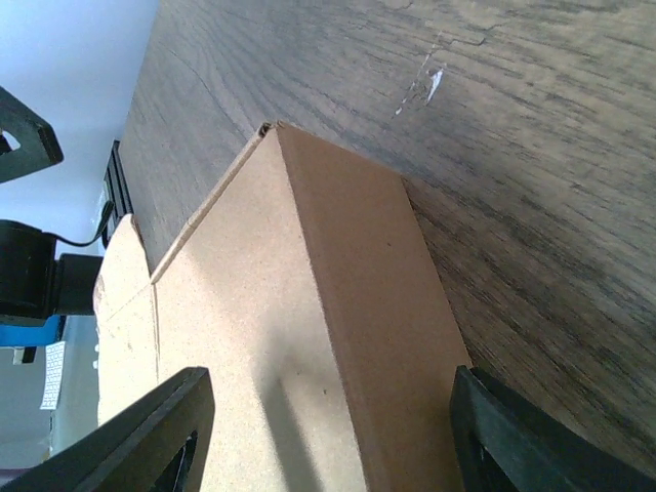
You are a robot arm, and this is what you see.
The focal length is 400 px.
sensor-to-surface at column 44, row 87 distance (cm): 55.2
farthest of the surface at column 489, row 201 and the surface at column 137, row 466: surface at column 489, row 201
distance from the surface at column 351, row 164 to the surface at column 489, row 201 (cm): 4.5
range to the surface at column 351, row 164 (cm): 12.9
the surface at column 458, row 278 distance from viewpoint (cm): 13.0
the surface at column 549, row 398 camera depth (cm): 10.4
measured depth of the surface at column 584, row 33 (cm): 10.9
